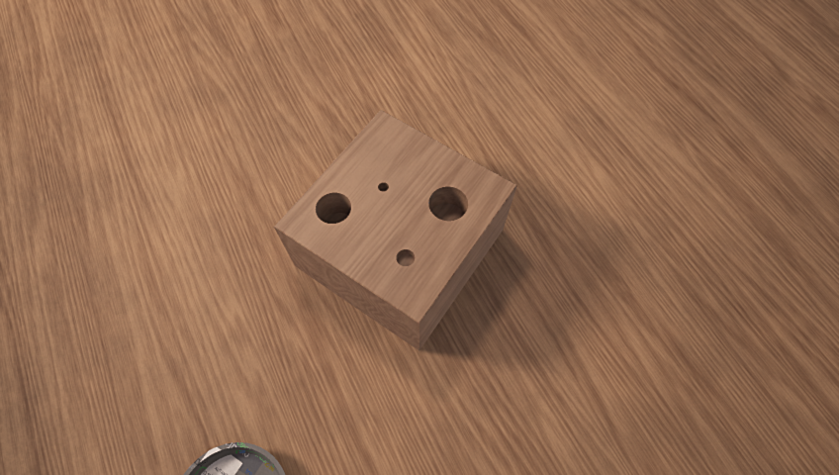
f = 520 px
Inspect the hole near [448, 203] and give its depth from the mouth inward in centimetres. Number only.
1.9

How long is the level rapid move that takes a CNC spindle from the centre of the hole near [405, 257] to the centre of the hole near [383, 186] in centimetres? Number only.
4.7

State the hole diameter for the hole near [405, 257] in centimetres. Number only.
1.0

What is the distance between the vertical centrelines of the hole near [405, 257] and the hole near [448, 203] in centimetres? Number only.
4.2

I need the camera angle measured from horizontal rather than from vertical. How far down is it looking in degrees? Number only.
64

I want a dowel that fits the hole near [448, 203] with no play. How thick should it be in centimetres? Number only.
2.3

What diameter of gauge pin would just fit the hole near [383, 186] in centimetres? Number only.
0.6

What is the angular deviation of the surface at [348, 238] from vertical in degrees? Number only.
90

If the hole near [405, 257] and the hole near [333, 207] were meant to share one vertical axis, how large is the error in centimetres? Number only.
5.2

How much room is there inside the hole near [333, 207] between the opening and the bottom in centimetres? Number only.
2.4

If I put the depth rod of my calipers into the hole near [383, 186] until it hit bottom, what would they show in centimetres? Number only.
0.7

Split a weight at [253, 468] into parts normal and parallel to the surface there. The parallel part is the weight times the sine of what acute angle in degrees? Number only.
0

